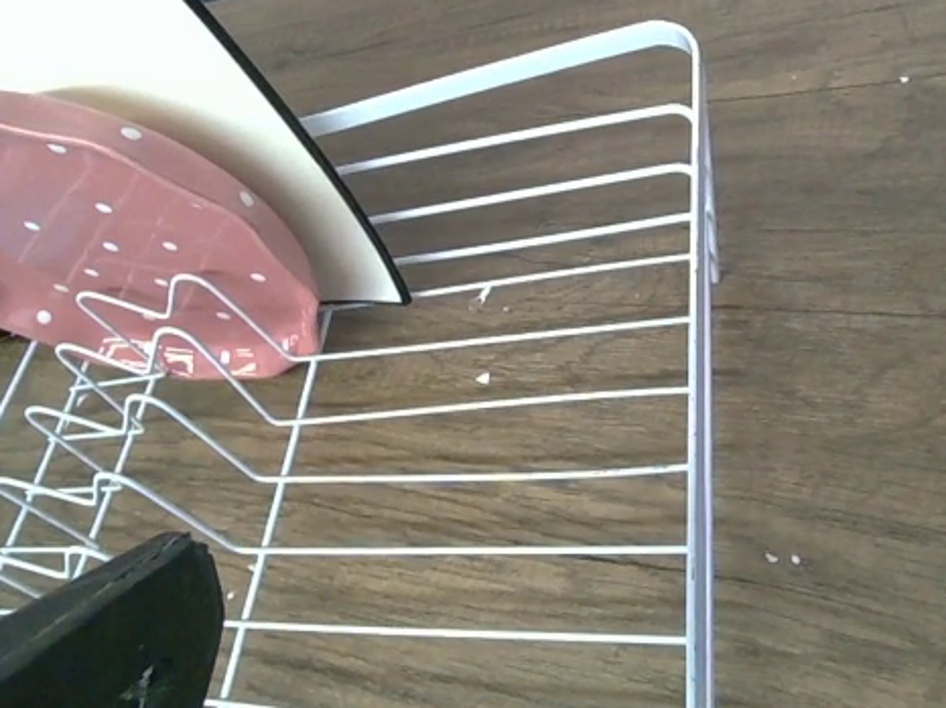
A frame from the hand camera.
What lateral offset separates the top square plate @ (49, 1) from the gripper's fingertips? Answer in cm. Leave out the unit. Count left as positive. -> 18.8
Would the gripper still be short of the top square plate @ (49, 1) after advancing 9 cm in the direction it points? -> yes
